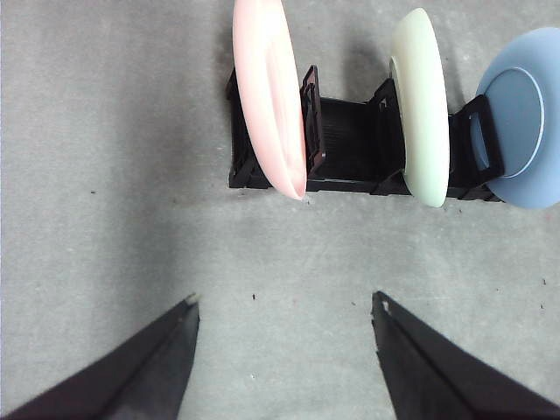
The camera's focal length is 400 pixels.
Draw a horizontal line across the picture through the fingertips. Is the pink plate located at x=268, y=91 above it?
Yes.
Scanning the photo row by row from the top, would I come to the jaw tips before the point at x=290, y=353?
Yes.
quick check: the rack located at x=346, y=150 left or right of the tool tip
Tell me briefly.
The rack located at x=346, y=150 lies to the gripper's right.
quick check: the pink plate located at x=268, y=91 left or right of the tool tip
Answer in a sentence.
The pink plate located at x=268, y=91 lies to the gripper's left.
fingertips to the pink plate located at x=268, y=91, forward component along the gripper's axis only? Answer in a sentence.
Looking down the gripper's axis, the fingertips are behind the pink plate located at x=268, y=91 by 7.3 inches.
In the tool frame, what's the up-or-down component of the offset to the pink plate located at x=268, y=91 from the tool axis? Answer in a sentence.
In gripper coordinates, the vertical delta from the gripper's pointing axis to the pink plate located at x=268, y=91 is 2.0 inches up.
